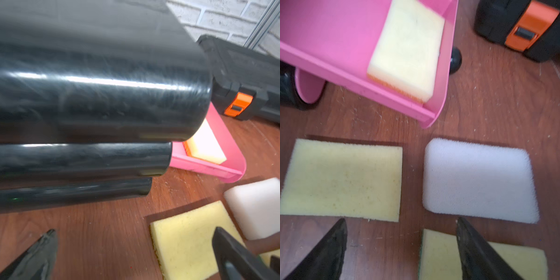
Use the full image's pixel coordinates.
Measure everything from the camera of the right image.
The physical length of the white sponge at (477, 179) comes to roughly 126mm.
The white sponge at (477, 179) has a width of 76mm.
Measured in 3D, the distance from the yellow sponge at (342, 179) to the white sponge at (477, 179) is 145mm.
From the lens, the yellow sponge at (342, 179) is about 165mm away.
